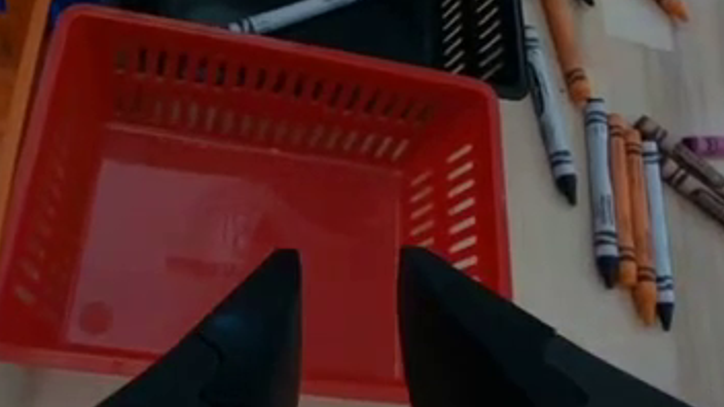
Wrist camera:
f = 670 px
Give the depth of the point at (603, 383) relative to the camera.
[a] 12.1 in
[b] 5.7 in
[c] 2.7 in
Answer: [c] 2.7 in
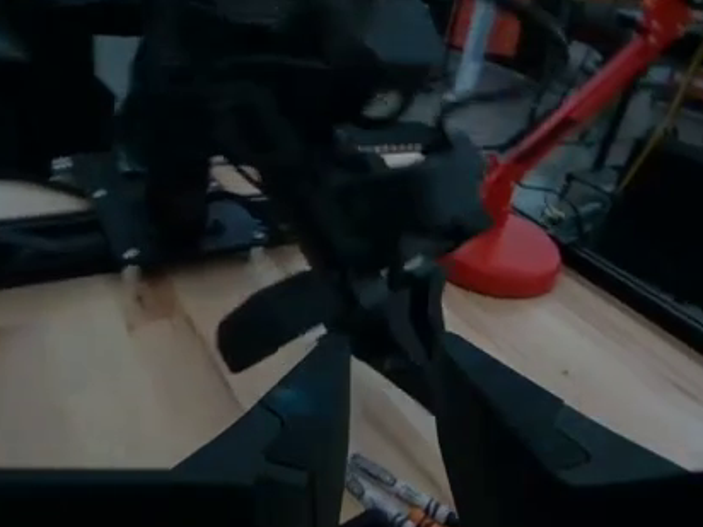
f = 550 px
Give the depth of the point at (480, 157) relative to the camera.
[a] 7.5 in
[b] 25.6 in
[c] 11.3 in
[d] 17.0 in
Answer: [c] 11.3 in
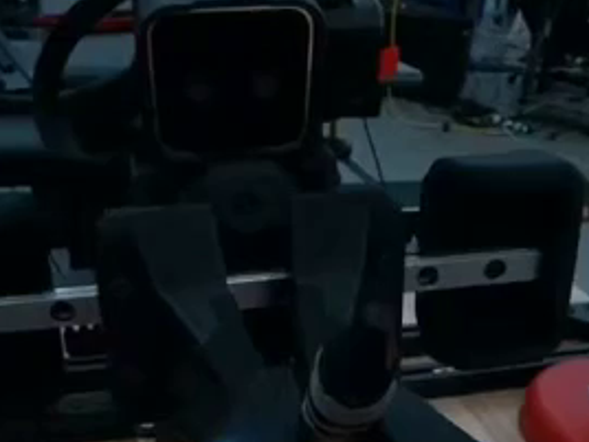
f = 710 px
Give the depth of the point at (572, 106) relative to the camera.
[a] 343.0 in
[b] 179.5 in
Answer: [b] 179.5 in
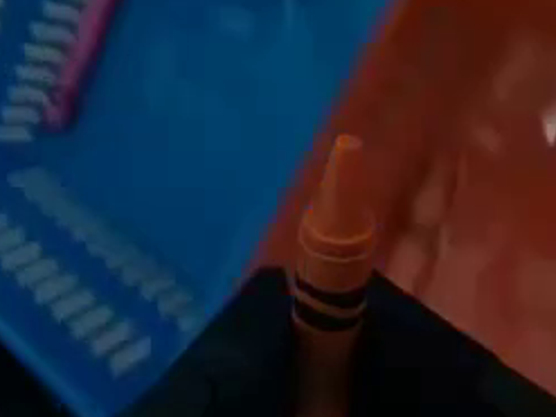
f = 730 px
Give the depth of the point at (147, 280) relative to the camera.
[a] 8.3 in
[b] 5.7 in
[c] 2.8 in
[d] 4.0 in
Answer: [a] 8.3 in
